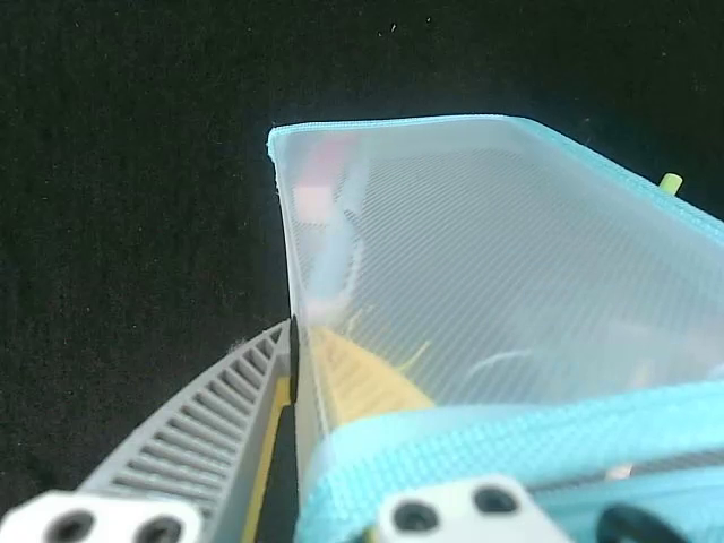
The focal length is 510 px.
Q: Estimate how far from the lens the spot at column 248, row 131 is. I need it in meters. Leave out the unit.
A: 0.231
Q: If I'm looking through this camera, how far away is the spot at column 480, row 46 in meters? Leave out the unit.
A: 0.233
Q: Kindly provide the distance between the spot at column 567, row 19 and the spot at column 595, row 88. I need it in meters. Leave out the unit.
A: 0.034
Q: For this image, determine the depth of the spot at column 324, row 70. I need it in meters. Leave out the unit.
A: 0.230
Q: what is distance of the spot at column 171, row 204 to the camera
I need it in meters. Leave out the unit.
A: 0.233
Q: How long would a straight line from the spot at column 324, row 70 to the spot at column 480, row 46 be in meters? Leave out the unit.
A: 0.071
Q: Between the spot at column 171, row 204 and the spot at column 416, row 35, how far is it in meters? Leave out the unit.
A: 0.133
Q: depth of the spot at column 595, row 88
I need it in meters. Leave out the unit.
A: 0.239
